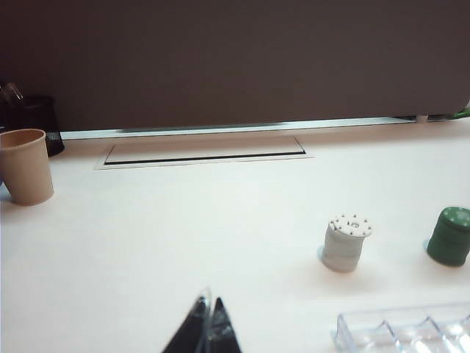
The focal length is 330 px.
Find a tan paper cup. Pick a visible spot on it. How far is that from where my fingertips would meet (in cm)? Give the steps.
Where the fingertips would meet: pixel (208, 311), depth ≈ 9.5 cm
Tan paper cup: pixel (25, 173), depth ≈ 45.7 cm
Ahead = object depth − fingertip depth = 45.7 − 9.5 = 36.2 cm
Right of the fingertips ≈ -28.5 cm
Down from the fingertips ≈ -4.4 cm
Straight-line distance = √(ahead² + right² + down²) = √(36.2² + (-28.5)² + (-4.4)²) = 46.3 cm
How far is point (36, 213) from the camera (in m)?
0.46
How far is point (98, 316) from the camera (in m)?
0.31
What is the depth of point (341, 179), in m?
0.55
